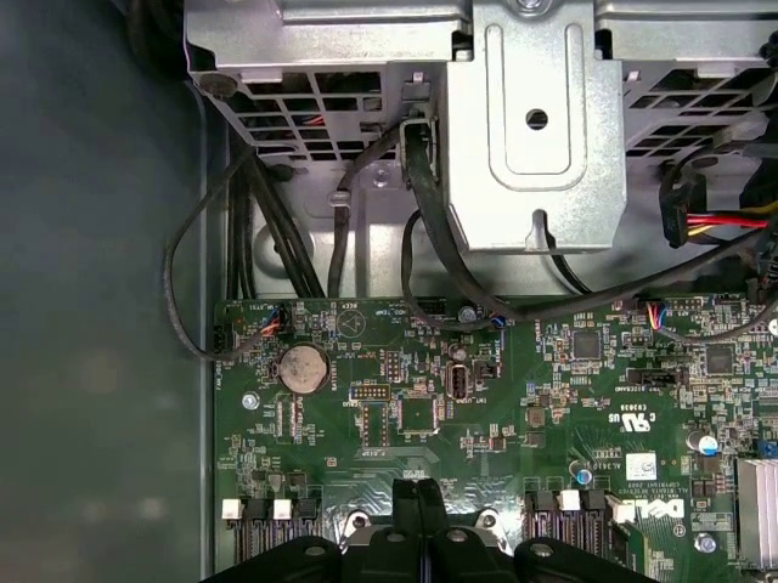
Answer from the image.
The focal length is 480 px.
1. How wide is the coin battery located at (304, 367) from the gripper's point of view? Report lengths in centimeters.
About 2.2 cm, judging by the image.
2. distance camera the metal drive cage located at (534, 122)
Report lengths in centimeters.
The metal drive cage located at (534, 122) sits about 13.2 cm away.
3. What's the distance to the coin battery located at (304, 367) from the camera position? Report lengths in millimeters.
About 203 mm.
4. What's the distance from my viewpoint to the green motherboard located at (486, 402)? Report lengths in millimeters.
I'd say 208 mm.
